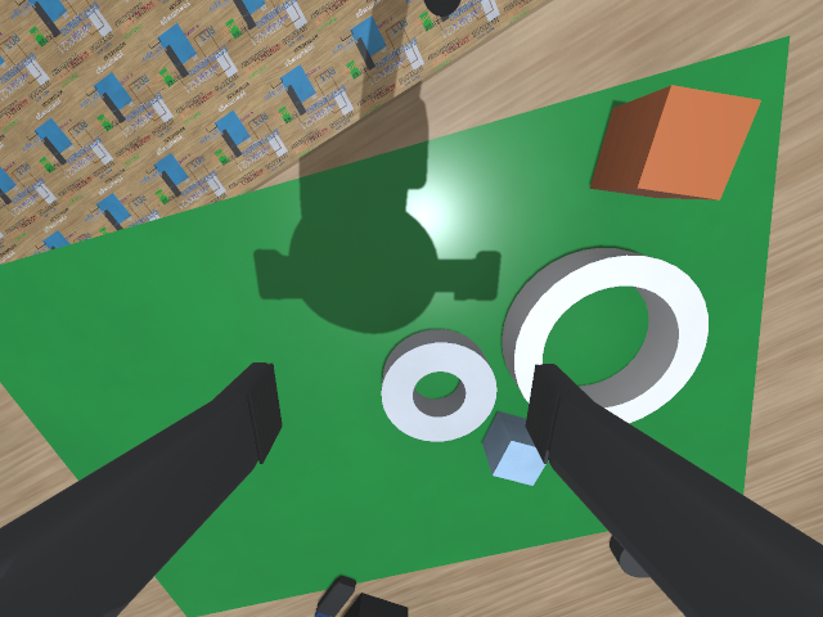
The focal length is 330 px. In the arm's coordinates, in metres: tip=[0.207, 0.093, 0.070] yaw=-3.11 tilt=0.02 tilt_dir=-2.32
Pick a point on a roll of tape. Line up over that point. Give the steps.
Roll of tape: pixel (444, 410)
Going straight down, the gripper lands at: (403, 291)
Offset right in the picture ≈ 0.026 m
Offset up in the picture ≈ -0.074 m
Picture right, in the arm's axes = (cos(yaw), sin(yaw)) = (cos(-3.11), sin(-3.11)) = (-1.000, -0.032)
Picture up, in the arm's axes = (-sin(yaw), cos(yaw)) = (0.032, -1.000)
Move = offset right * picture right + offset up * picture up = 0.026 * (-1.000, -0.032) + (-0.074) * (0.032, -1.000) = (-0.028, 0.073) m
Goal = tip + move = (0.207, 0.093) + (-0.028, 0.073) = (0.179, 0.166) m
Distance to move = sqrt((-0.028)^2 + 0.073^2) = 0.078 m
Lined up already (within 0.02 m)? 0.078 >= 0.02, so no
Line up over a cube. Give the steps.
Cube: pixel (512, 450)
Going straight down, the gripper lands at: (403, 291)
Offset right in the picture ≈ 0.067 m
Offset up in the picture ≈ -0.092 m
Picture right, in the arm's axes = (cos(yaw), sin(yaw)) = (cos(-3.11), sin(-3.11)) = (-1.000, -0.032)
Picture up, in the arm's axes = (-sin(yaw), cos(yaw)) = (0.032, -1.000)
Move = offset right * picture right + offset up * picture up = 0.067 * (-1.000, -0.032) + (-0.092) * (0.032, -1.000) = (-0.070, 0.090) m
Goal = tip + move = (0.207, 0.093) + (-0.070, 0.090) = (0.137, 0.183) m
Distance to move = sqrt((-0.070)^2 + 0.090^2) = 0.114 m
Lined up already (within 0.02 m)? 0.114 >= 0.02, so no
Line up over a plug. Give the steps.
Plug: pixel (336, 597)
Going straight down, the gripper lands at: (403, 291)
Offset right in the picture ≈ -0.053 m
Offset up in the picture ≈ -0.262 m
Picture right, in the arm's axes = (cos(yaw), sin(yaw)) = (cos(-3.11), sin(-3.11)) = (-1.000, -0.032)
Picture up, in the arm's axes = (-sin(yaw), cos(yaw)) = (0.032, -1.000)
Move = offset right * picture right + offset up * picture up = -0.053 * (-1.000, -0.032) + (-0.262) * (0.032, -1.000) = (0.045, 0.264) m
Goal = tip + move = (0.207, 0.093) + (0.045, 0.264) = (0.252, 0.357) m
Distance to move = sqrt(0.045^2 + 0.264^2) = 0.268 m
Lined up already (within 0.02 m)? 0.268 >= 0.02, so no
